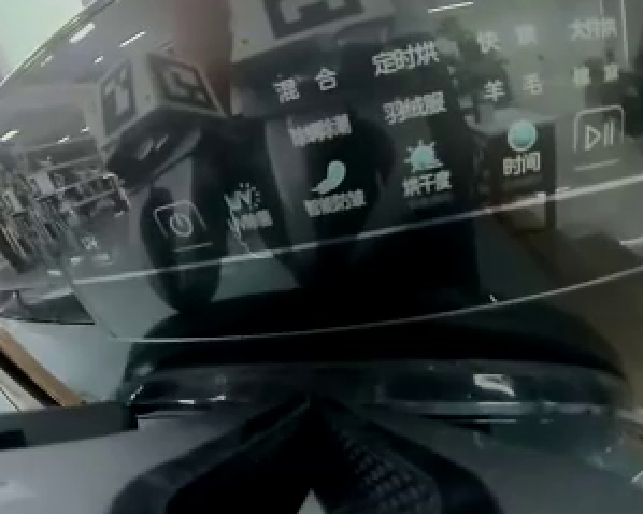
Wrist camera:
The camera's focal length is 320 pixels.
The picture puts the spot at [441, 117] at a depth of 7.7 cm.
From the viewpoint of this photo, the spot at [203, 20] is 6.8 cm away.
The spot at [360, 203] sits 9.4 cm from the camera.
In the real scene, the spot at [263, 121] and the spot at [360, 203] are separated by 3.6 cm, point to point.
